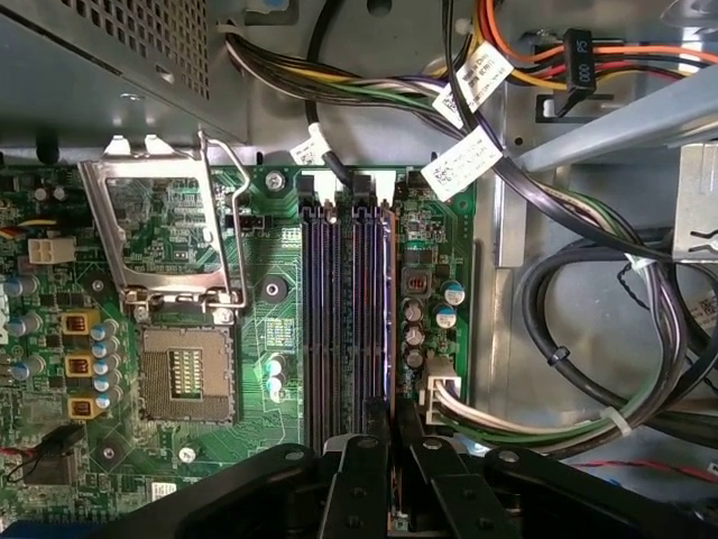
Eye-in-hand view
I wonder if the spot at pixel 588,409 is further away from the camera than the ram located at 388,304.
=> yes
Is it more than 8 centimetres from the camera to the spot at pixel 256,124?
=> yes
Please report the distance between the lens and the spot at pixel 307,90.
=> approximately 16.6 centimetres
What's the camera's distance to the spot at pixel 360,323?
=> approximately 17.7 centimetres
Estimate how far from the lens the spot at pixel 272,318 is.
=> approximately 18.4 centimetres
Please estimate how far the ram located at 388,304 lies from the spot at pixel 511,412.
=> approximately 8.1 centimetres
